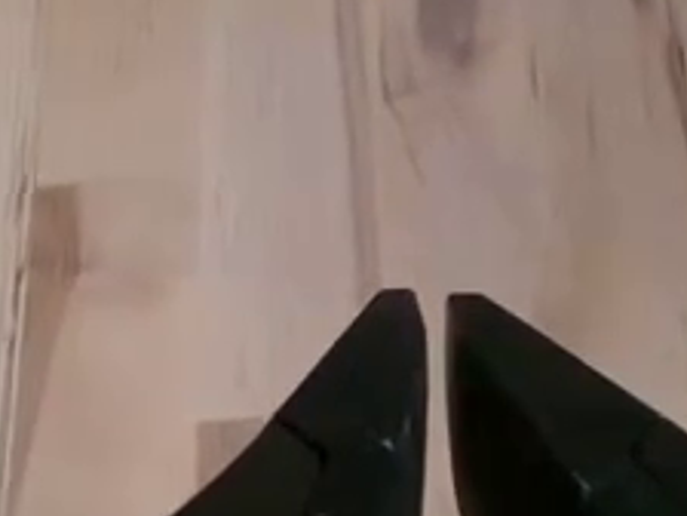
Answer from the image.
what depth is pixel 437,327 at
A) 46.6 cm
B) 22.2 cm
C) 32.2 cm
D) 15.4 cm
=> B
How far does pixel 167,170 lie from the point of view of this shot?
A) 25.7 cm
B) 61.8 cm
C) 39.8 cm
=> A
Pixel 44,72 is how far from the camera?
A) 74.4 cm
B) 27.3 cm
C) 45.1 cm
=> B
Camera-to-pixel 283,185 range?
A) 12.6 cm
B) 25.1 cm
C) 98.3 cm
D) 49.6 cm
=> B
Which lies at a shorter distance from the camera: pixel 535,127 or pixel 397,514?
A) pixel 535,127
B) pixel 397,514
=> B
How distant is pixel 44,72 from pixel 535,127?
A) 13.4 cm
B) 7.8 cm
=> A
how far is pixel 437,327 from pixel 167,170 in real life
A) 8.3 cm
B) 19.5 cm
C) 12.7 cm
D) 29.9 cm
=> A
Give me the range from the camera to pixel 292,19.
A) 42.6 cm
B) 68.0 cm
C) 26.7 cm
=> C
